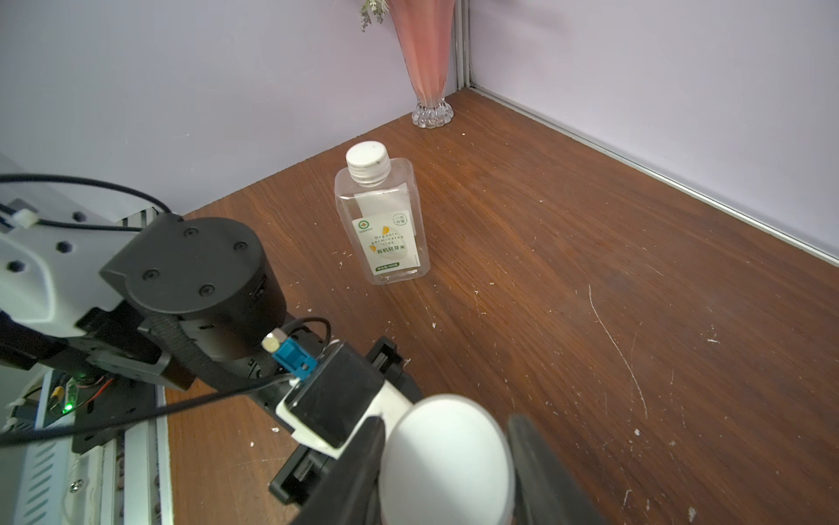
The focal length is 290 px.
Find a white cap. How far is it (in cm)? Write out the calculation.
Location: (368, 161)
Edge pixels: (361, 142), (375, 184)
Apparent size = √((375 - 361)² + (184 - 142)²) = 44 px
True size ≈ 4.1 cm
Depth = focal length · true size / apparent size = 290 · 4.1 / 44 = 27.0 cm
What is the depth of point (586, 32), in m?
0.47
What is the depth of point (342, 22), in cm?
52.9
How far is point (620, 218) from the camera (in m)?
0.43
